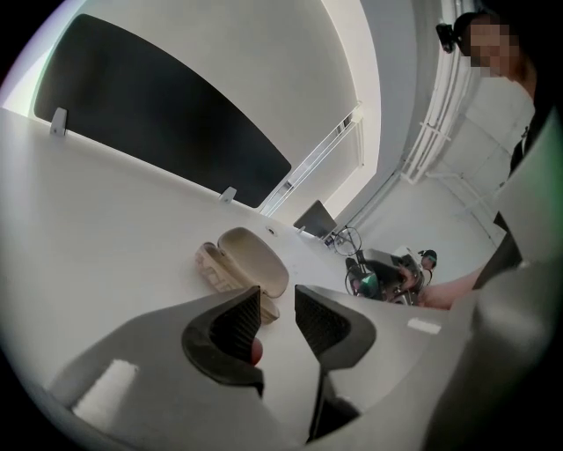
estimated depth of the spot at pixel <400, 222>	233 cm.
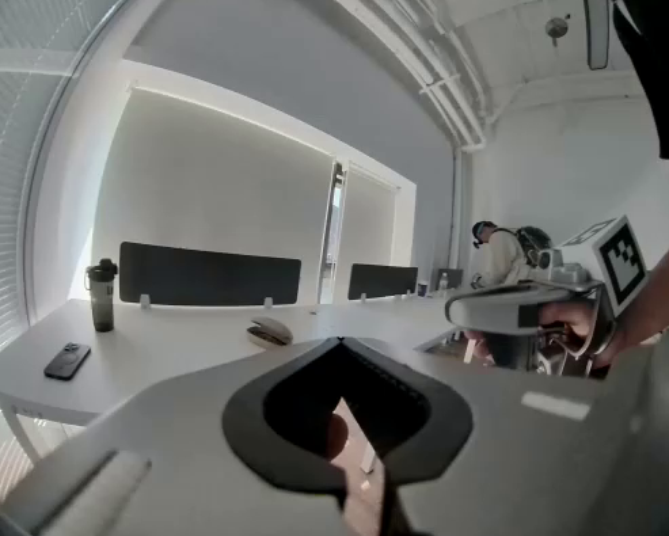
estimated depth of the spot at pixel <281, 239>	119 cm.
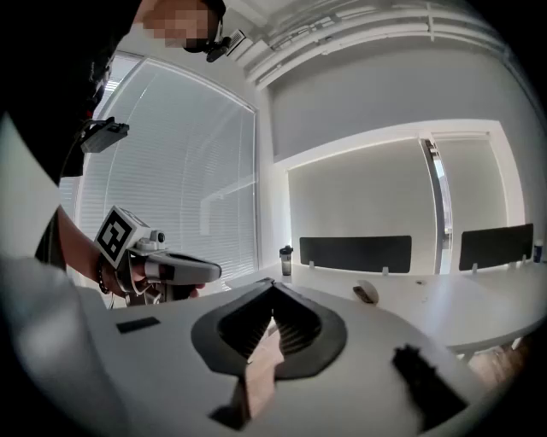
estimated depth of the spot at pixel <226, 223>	88 cm.
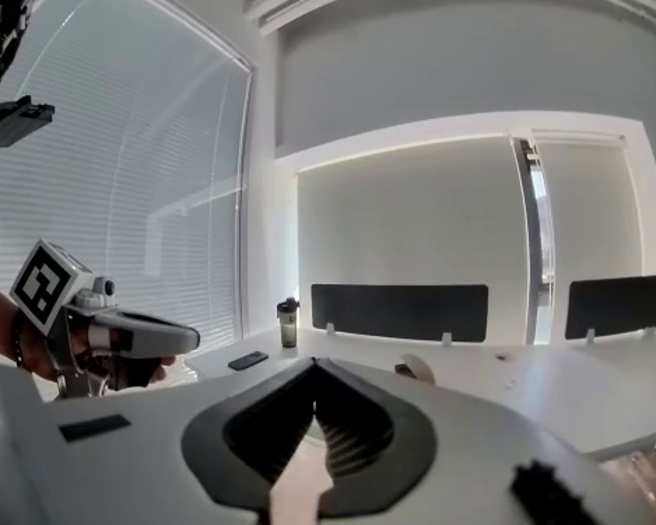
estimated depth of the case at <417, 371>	52 cm.
